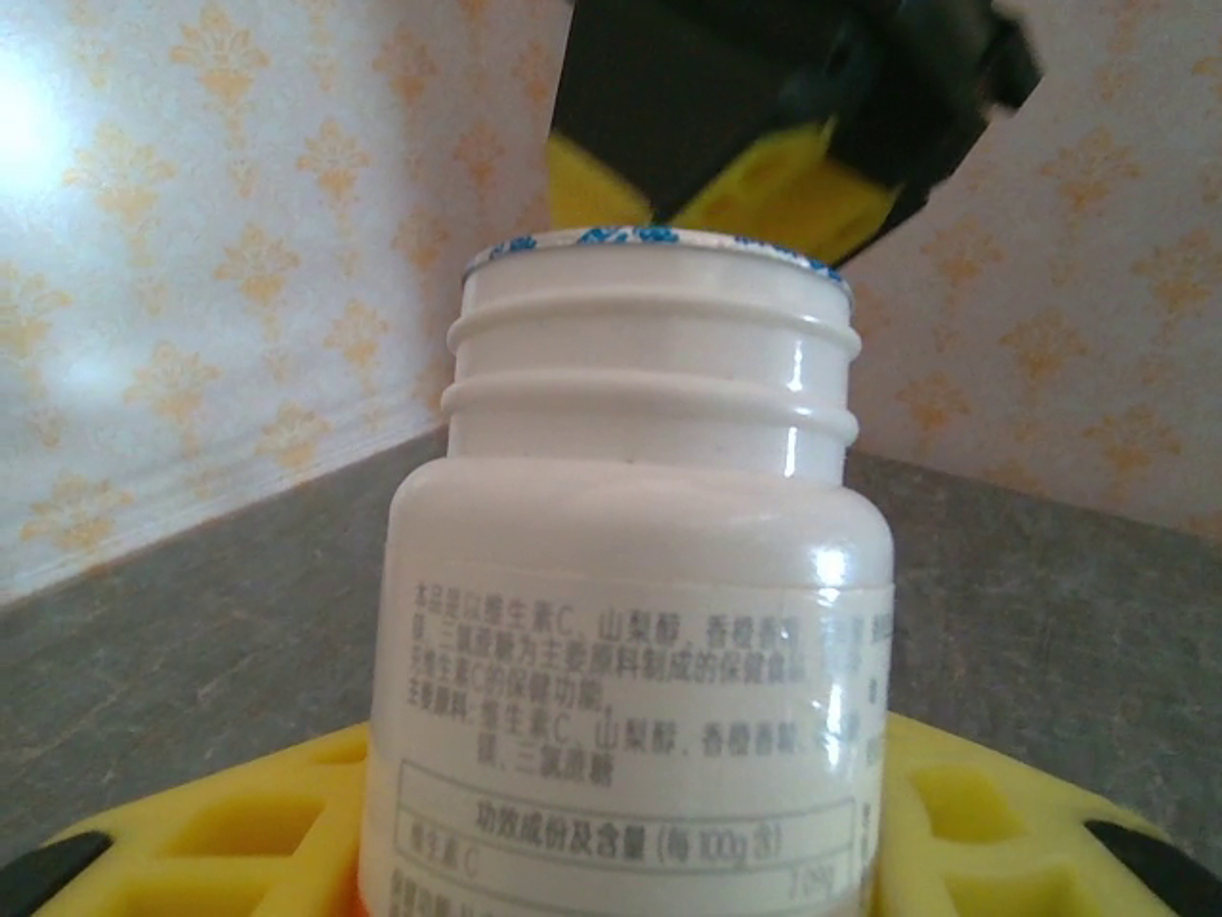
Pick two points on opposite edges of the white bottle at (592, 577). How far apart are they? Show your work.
Actual size ≈ 4.1 cm
Opposite edges: (384, 564), (891, 596)
Size in the image = √((891 - 384)² + (596 - 564)²) = 508 px
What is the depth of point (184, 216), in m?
0.453
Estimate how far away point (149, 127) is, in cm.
42.6
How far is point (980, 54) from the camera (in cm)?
15.4
